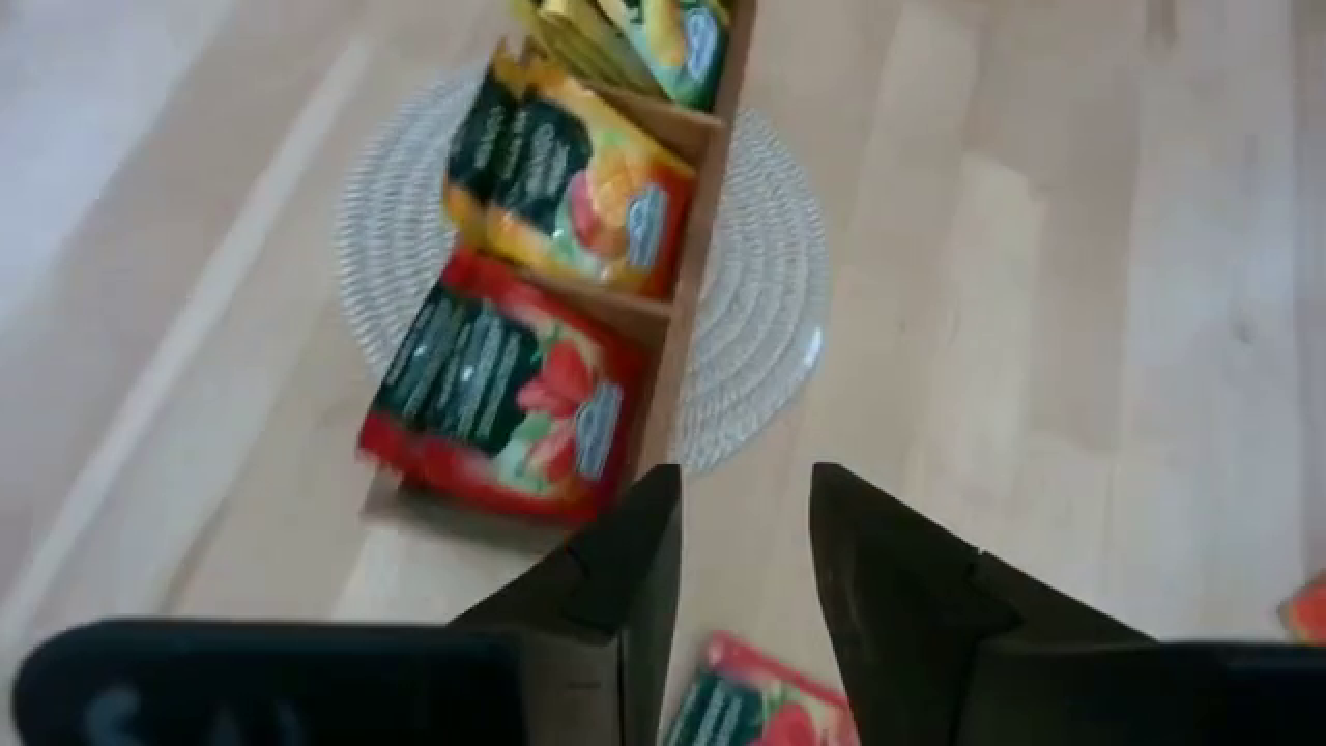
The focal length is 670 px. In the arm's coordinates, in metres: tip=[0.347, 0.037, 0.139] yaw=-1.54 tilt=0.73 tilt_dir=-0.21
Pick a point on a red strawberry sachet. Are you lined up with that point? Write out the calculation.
Red strawberry sachet: pixel (504, 403)
Where the gripper would land if lowered straight down: (617, 569)
Offset right in the picture ≈ -0.042 m
Offset up in the picture ≈ 0.043 m
Picture right, in the arm's axes = (cos(yaw), sin(yaw)) = (cos(-1.54), sin(-1.54)) = (0.031, -1.000)
Picture up, in the arm's axes = (-sin(yaw), cos(yaw)) = (1.000, 0.031)
Move = offset right × picture right + offset up × picture up = -0.042 × (0.031, -1.000) + 0.043 × (1.000, 0.031) = (0.042, 0.043) m
Goal = tip + move = (0.347, 0.037) + (0.042, 0.043) = (0.389, 0.080) m
Length of the move = √(0.042² + 0.043²) = 0.060 m
Lined up (within 0.02 m)? 0.060 ≥ 0.02, so no
